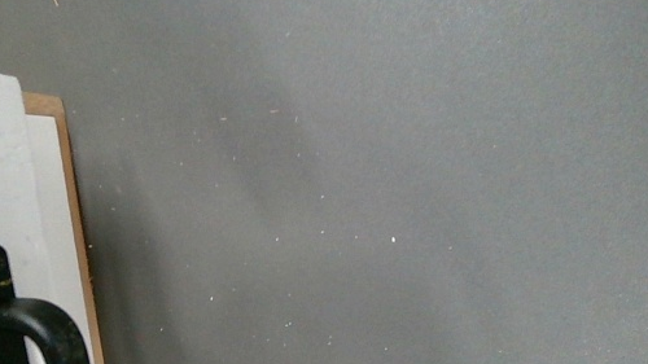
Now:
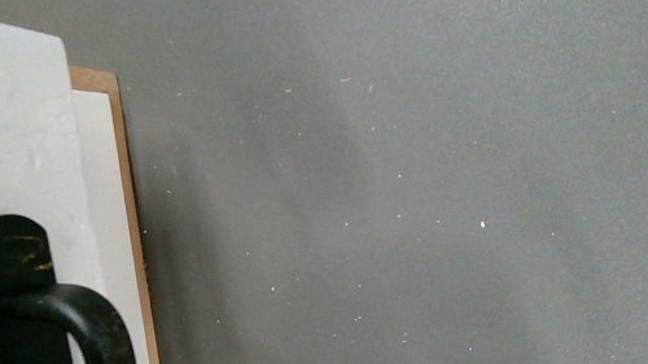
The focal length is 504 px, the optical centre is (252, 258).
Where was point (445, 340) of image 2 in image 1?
[364, 341]
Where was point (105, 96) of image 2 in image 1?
[52, 119]
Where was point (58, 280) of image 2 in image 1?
[18, 294]
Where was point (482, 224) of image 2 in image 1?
[393, 239]
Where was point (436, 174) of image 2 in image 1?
[353, 195]
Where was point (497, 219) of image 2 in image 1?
[405, 235]
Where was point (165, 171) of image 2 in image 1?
[109, 190]
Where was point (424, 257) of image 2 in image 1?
[345, 268]
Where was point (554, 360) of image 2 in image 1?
[454, 356]
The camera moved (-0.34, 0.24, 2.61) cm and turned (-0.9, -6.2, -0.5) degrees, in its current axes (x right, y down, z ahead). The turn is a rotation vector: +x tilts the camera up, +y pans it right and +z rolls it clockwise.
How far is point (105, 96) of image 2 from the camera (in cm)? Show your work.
In image 1: (52, 119)
Lens distortion: small
Without the rotation = (52, 119) rotated by (0.9, 6.2, 0.5) degrees = (113, 114)
Parallax in y = 114 − 96 = 18 px
Pixels from centre = 114 − 258 = -144 px
Depth = (focal length × move down − pixels from centre × move ahead) ÷ parallax = (504 × 0.24 − (-144) × 2.61) ÷ 18 = (120.96 − (-375.84)) ÷ 18 = 496.8 ÷ 18 = 27.6 cm
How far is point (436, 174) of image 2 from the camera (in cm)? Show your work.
In image 1: (353, 195)
Lens distortion: small
Without the rotation = (353, 195) rotated by (0.9, 6.2, 0.5) degrees = (412, 186)
Parallax in x = 412 − 436 = -24 px
Pixels from centre = 412 − 252 = 160 px
Depth = (focal length × move right − pixels from centre × move ahead) ÷ parallax = (504 × (-0.34) − 160 × 2.61) ÷ (-24) = (-171.36 − 417.6) ÷ (-24) = -588.96 ÷ (-24) = 24.5 cm
